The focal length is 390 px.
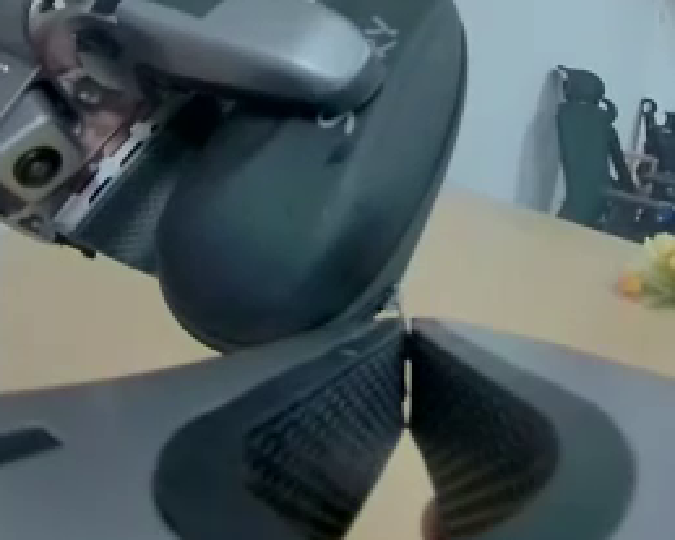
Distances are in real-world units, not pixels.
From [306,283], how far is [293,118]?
4.1 cm

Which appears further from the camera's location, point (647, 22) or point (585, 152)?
point (647, 22)

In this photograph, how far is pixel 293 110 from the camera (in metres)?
0.096

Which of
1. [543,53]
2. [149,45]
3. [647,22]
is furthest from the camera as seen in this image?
[647,22]

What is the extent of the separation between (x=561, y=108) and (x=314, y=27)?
1.714 meters

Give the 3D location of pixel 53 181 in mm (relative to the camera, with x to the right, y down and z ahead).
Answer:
(-101, -24, 127)

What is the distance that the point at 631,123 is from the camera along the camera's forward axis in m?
2.653

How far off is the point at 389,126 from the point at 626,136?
3.606 metres

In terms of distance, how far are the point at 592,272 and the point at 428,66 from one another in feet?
2.123

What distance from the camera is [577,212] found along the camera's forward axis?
144.8 cm

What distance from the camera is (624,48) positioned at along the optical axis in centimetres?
196.6

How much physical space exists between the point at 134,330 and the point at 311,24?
42.6cm

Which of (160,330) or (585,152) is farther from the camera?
(585,152)

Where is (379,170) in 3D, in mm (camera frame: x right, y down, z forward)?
(10, -25, 98)

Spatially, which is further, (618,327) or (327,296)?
(618,327)

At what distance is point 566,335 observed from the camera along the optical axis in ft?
1.500

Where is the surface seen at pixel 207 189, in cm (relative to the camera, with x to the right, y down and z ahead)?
(-3.4, -1.9, 10.2)

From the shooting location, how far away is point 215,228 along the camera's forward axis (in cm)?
9.8

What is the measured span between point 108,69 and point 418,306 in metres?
0.455

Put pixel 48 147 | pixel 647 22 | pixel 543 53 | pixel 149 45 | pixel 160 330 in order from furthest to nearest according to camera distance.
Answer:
pixel 647 22, pixel 543 53, pixel 160 330, pixel 48 147, pixel 149 45

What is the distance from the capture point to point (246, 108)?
10.2cm

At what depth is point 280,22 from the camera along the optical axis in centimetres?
8.5

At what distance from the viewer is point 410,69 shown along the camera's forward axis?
0.100 metres
